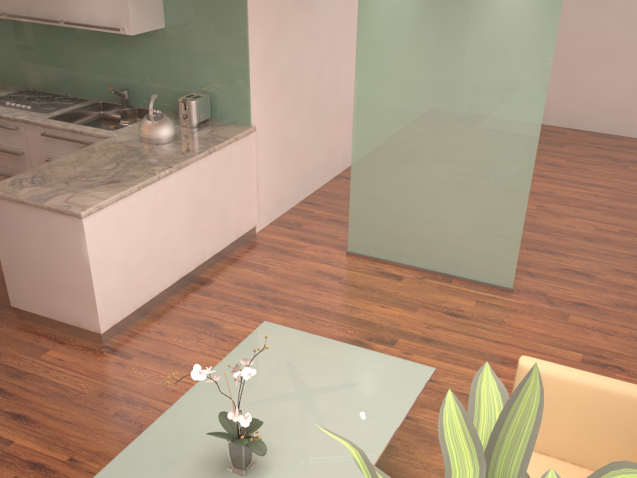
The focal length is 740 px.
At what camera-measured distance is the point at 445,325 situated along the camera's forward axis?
4906mm

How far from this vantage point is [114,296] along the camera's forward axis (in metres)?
4.61

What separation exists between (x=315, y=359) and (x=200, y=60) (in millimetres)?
3080

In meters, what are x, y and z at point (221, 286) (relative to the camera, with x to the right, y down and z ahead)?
(-0.70, 0.34, 5.35)

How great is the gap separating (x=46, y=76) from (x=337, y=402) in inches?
180

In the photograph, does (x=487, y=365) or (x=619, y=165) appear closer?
(x=487, y=365)

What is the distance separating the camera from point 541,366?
3082 millimetres

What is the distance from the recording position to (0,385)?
4213 mm

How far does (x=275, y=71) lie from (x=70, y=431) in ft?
10.8

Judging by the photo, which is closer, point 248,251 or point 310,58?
point 248,251

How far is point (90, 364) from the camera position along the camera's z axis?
4419 mm

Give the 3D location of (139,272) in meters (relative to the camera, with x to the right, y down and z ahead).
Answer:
(-1.15, 0.22, 4.80)

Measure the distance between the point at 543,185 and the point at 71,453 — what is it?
5300 millimetres

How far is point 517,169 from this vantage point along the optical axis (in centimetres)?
501

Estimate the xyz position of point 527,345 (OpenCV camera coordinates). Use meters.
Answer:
(1.34, 0.68, 4.69)

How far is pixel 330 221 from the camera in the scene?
6.45 meters

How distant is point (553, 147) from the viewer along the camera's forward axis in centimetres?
846

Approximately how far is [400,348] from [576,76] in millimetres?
5583

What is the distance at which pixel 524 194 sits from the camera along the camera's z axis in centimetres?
505

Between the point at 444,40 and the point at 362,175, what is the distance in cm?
112

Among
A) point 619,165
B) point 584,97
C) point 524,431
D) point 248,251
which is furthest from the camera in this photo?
point 584,97

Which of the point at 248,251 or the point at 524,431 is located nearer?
the point at 524,431

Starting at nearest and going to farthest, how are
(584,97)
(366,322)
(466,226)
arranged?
(366,322), (466,226), (584,97)
